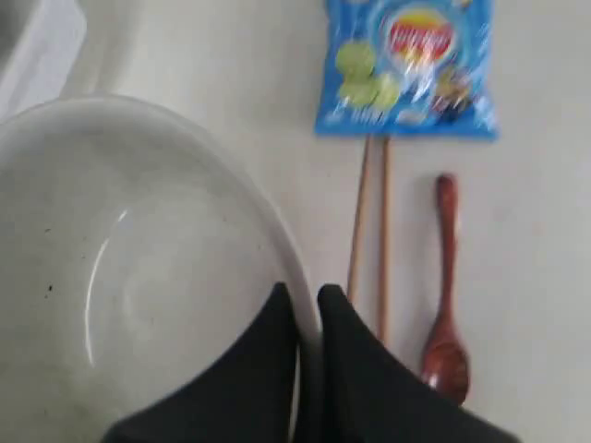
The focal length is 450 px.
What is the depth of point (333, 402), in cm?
6.7
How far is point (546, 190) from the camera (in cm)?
34.5
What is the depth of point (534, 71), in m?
0.34
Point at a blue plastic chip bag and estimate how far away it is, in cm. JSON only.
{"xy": [406, 65], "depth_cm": 29.5}
